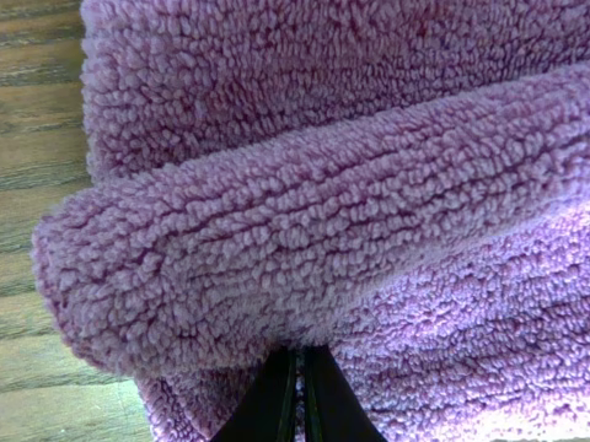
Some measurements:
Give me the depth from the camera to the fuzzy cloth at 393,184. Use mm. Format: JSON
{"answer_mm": 71}
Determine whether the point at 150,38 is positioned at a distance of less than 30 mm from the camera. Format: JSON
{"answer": false}
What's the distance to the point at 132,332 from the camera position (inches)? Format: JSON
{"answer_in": 2.7}
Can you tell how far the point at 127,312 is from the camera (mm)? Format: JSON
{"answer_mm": 68}
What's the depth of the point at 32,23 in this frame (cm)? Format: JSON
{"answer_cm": 6.8}
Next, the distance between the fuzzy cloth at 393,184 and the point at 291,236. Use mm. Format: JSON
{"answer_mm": 20}
